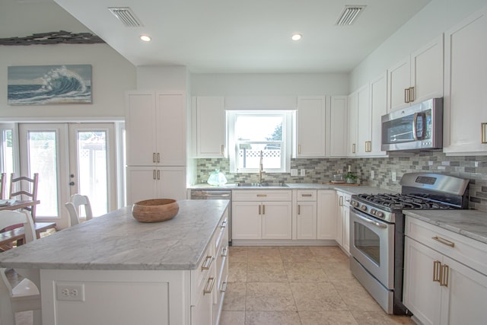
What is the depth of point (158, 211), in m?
1.411
